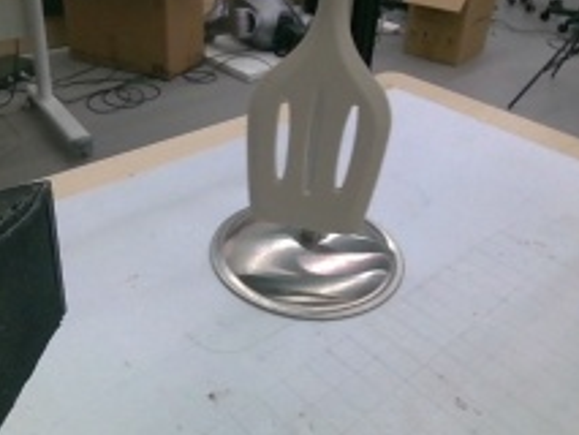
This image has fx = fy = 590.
| farther from lens, point [411, 112] or point [240, 411] | point [411, 112] |
| farther from lens, point [112, 36] or point [218, 229] | point [112, 36] |
| farther from lens, point [167, 17] or point [430, 281] | point [167, 17] |
| lens-to-point [262, 235] distance | 47.4 centimeters |
| straight-line distance point [218, 229] to point [112, 36] | 220.5 centimeters |
